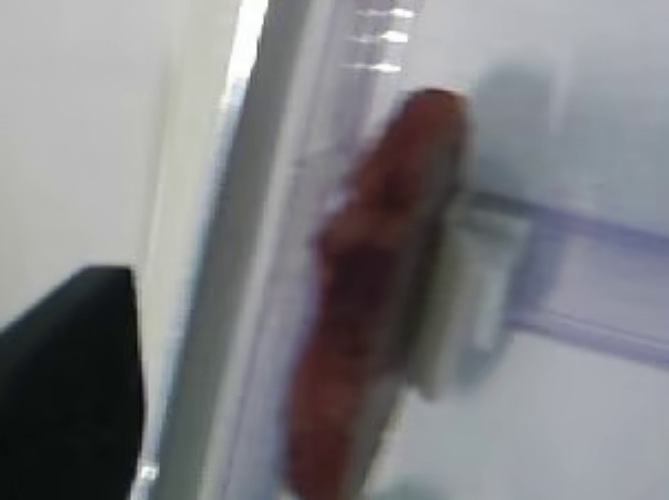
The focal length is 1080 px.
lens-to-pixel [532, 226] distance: 28.2 centimeters
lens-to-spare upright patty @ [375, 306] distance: 20.1 centimeters
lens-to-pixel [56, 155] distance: 31.3 centimeters
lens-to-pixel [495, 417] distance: 29.9 centimeters
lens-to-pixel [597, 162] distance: 27.4 centimeters
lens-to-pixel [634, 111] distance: 26.8 centimeters
